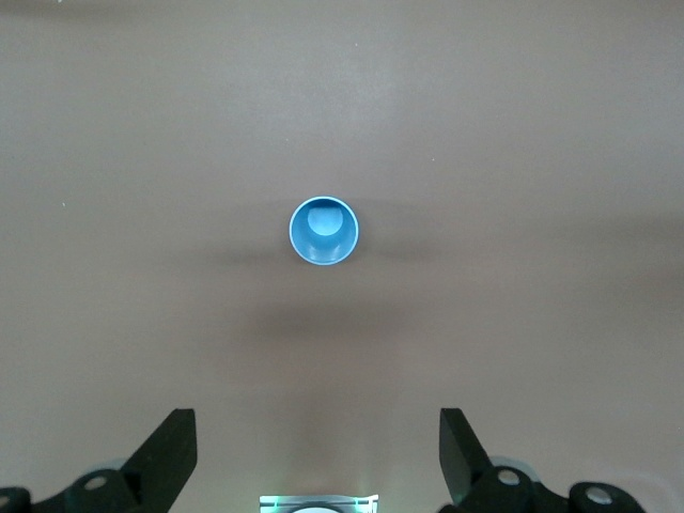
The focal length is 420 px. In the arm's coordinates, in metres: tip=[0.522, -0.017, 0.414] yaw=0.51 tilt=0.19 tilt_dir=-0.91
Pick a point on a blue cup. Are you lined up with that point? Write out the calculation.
Blue cup: at (324, 224)
Where the gripper would land: (328, 224)
Error right in the image ≈ -0.004 m
Error up in the image ≈ 0.000 m
Image right, in the arm's axes = (cos(yaw), sin(yaw)) = (cos(0.51), sin(0.51)) = (0.873, 0.488)
Image up, in the arm's axes = (-sin(yaw), cos(yaw)) = (-0.488, 0.873)
Move = error right * image right + error up * image up = -0.004 * (0.873, 0.488) + 0.000 * (-0.488, 0.873) = (-0.003, -0.002) m
Goal = tip + move = (0.522, -0.017) + (-0.003, -0.002) = (0.519, -0.019) m
Length of the move = sqrt((-0.003)^2 + (-0.002)^2) = 0.004 m
Lined up (within 0.02 m)? 0.004 < 0.02, so yes
